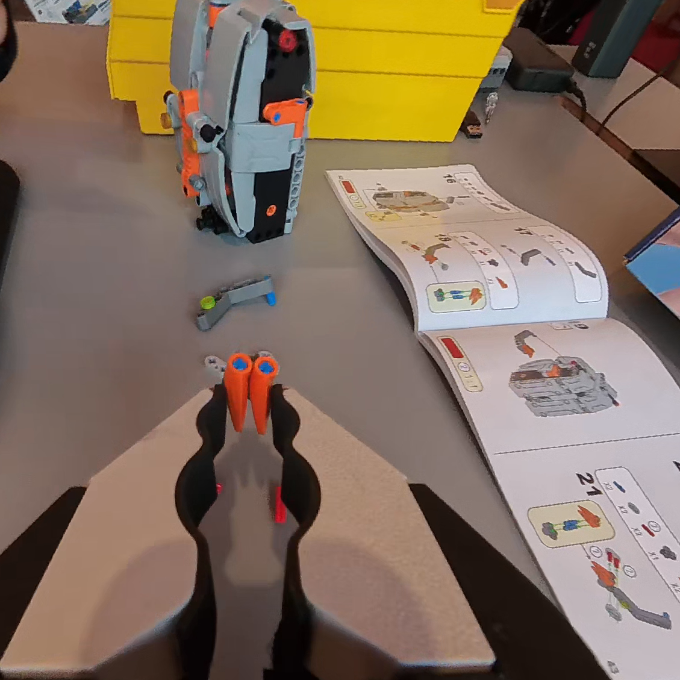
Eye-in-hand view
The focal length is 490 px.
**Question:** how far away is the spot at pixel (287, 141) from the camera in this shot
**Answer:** 28.5 cm

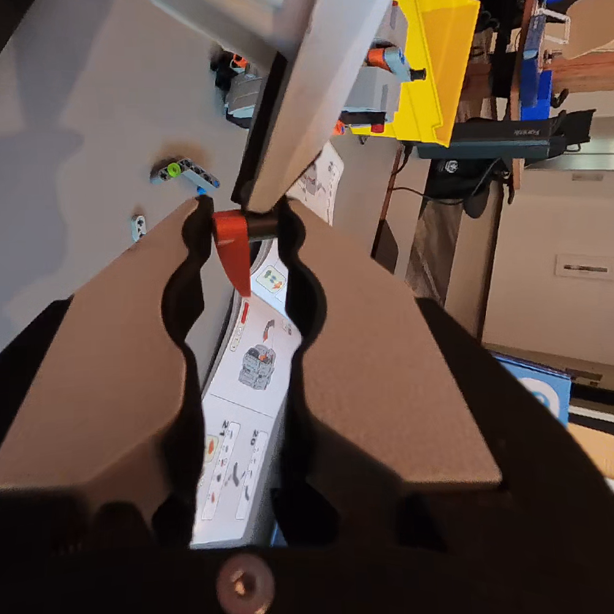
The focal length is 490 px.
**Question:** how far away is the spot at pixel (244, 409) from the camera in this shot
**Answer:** 40.6 cm

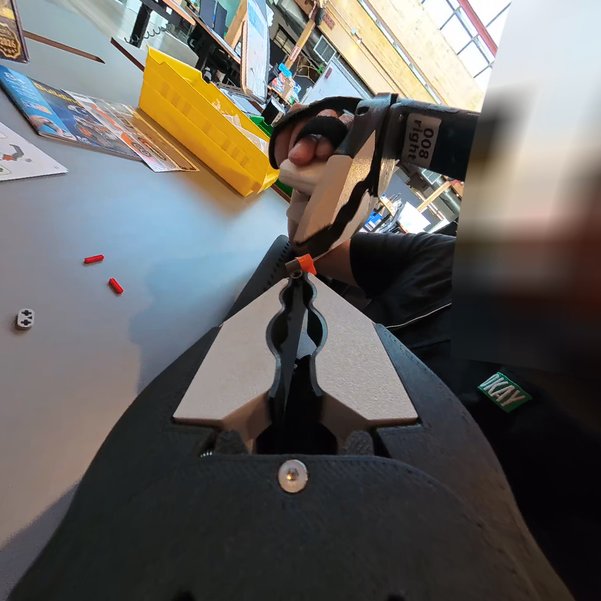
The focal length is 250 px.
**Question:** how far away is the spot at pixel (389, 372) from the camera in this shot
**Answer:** 7.7 cm

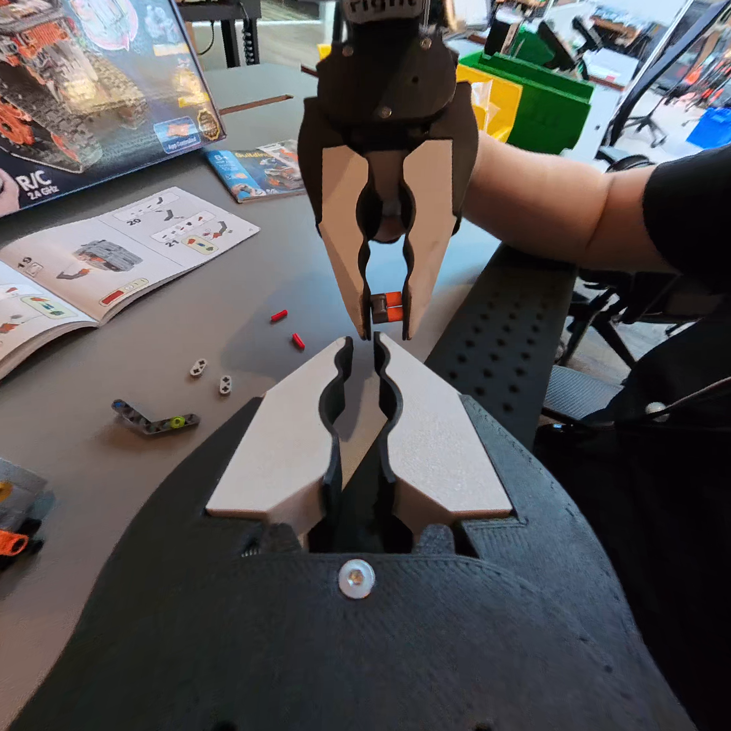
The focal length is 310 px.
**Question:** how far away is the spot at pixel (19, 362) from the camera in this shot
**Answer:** 20.2 cm

